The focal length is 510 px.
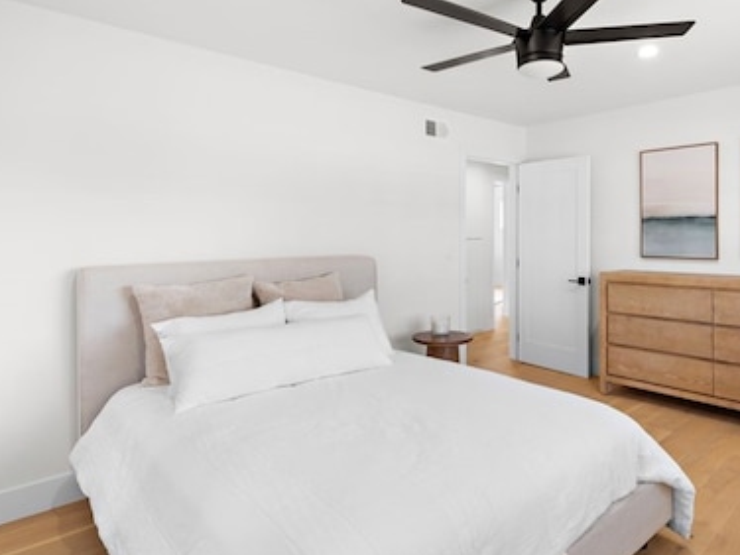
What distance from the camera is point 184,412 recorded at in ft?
7.67

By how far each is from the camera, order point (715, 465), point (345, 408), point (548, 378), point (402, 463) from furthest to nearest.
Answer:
point (548, 378), point (715, 465), point (345, 408), point (402, 463)

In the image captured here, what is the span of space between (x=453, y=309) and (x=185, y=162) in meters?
2.46

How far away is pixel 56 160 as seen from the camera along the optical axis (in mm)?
2806

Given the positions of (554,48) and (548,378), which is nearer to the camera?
(554,48)

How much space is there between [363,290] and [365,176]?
868 mm

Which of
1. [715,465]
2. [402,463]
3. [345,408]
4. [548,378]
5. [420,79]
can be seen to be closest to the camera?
[402,463]

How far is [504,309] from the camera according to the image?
301 inches

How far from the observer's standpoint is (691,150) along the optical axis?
11.8 feet

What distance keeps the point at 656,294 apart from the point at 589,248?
0.90 metres

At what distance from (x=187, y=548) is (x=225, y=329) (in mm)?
1296

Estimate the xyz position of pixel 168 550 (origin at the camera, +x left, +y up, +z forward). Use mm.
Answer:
(517, -725, 1582)

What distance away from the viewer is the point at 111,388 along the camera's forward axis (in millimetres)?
2885

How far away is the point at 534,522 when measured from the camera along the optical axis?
5.05 feet

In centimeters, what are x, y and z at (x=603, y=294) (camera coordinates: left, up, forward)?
(-190, -14, 390)

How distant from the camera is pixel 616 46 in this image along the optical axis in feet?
8.75

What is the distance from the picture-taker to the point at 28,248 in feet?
9.10

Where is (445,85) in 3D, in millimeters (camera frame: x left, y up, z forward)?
(-572, 1408, 3581)

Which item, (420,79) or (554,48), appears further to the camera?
(420,79)

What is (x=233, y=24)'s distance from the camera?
108 inches

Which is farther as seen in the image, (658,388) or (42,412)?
(658,388)

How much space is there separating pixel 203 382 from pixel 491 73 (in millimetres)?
2503

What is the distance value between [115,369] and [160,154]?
1.16m
